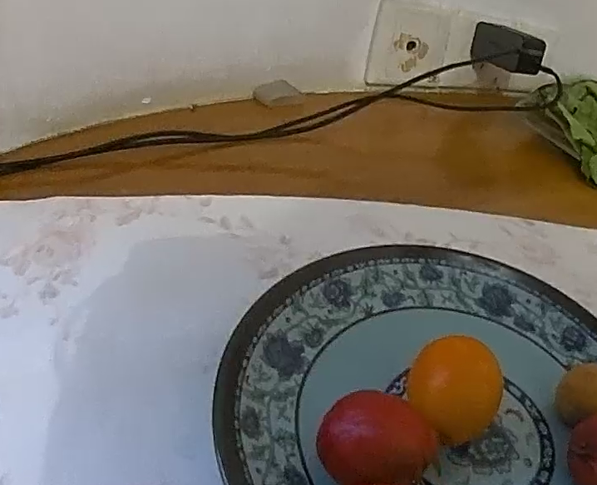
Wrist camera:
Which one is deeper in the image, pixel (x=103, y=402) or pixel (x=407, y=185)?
Looks like pixel (x=407, y=185).

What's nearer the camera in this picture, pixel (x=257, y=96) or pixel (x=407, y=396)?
Looks like pixel (x=407, y=396).

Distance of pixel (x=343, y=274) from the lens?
Roughly 20.9 cm from the viewpoint.

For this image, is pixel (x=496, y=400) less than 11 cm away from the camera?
Nope

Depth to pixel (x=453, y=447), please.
It's about 15.6 cm away.

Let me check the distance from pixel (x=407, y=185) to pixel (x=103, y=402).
Best guess: 23.6 cm.

